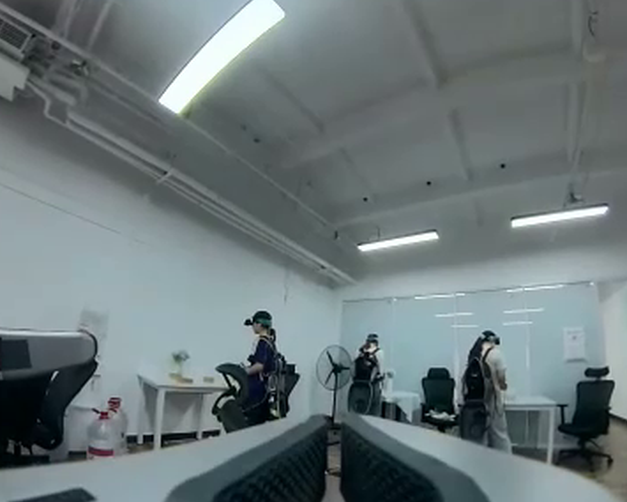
In this picture, how far from the camera is the surface at (135, 329)?
It's 2.53 m away.
what is distance of the surface at (528, 220) to the camera
The depth is 2.70 m.
closer one? the surface at (147, 211) / the surface at (320, 209)
The surface at (147, 211), by the look of it.
